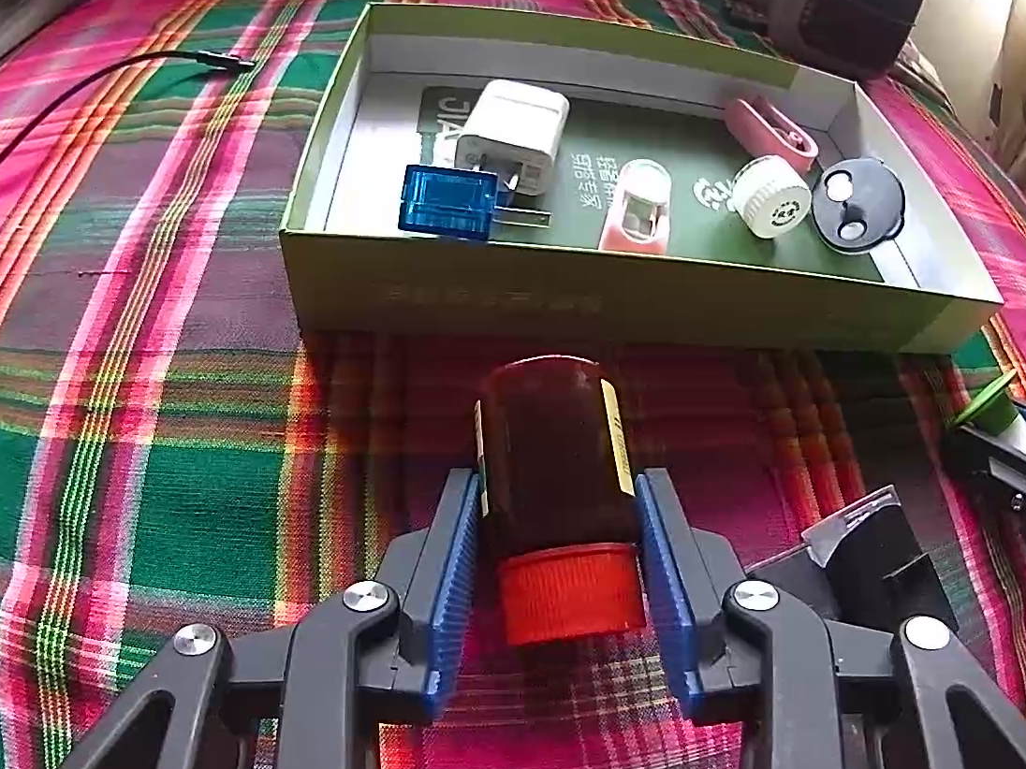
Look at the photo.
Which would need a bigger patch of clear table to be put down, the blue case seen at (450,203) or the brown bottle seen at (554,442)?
the brown bottle
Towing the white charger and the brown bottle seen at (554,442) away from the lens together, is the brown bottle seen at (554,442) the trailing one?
yes
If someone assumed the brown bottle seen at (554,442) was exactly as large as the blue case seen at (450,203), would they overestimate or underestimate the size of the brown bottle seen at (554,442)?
underestimate
